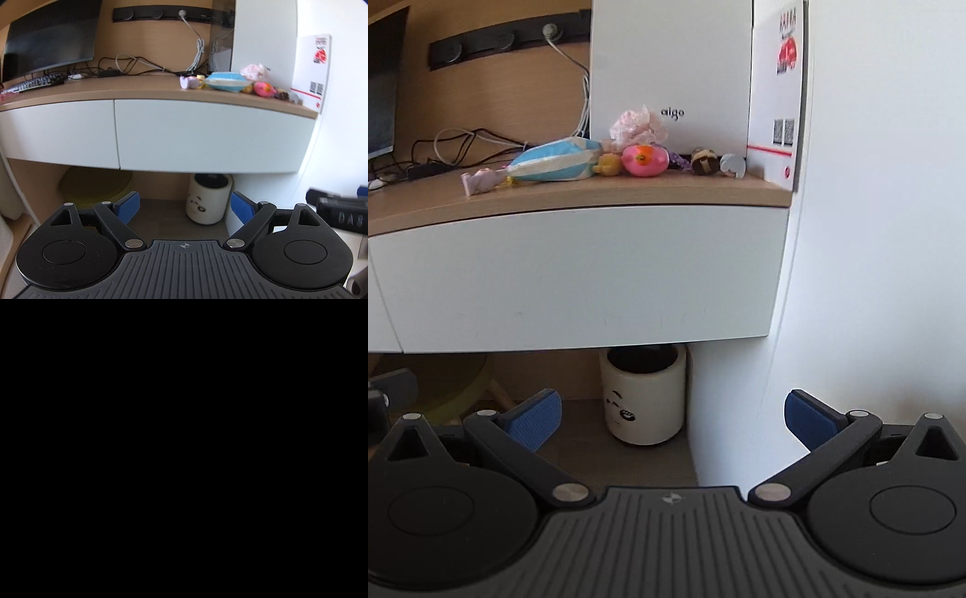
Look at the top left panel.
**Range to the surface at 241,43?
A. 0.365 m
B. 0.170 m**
A

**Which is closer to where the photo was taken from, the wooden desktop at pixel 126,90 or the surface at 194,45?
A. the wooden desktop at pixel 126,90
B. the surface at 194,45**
A

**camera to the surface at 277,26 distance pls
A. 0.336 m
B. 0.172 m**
A

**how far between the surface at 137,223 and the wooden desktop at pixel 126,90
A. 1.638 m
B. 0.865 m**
B

